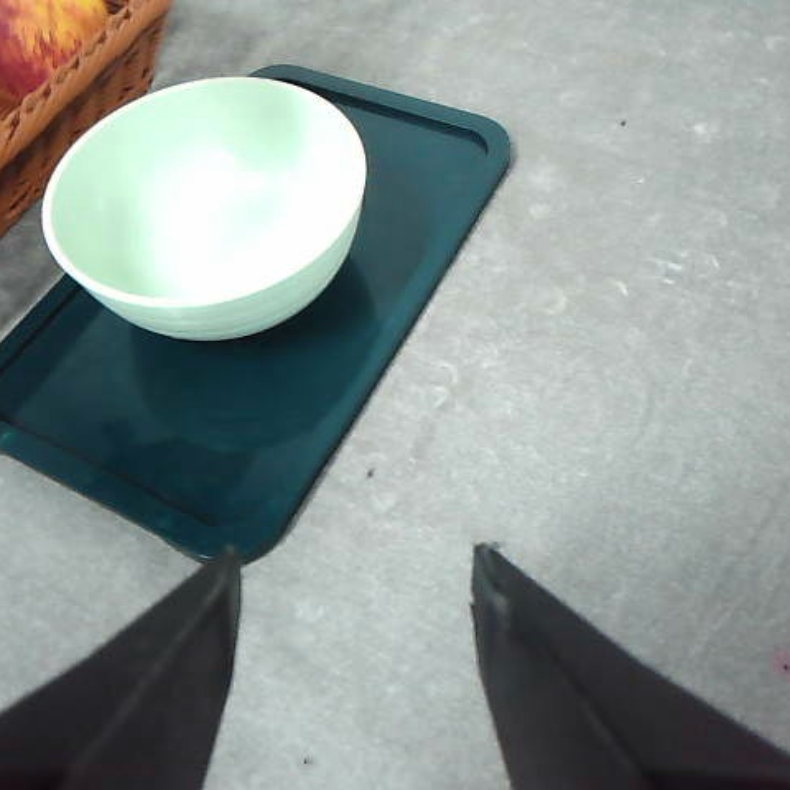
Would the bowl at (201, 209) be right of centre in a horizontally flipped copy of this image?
yes
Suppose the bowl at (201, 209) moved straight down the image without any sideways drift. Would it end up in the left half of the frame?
yes
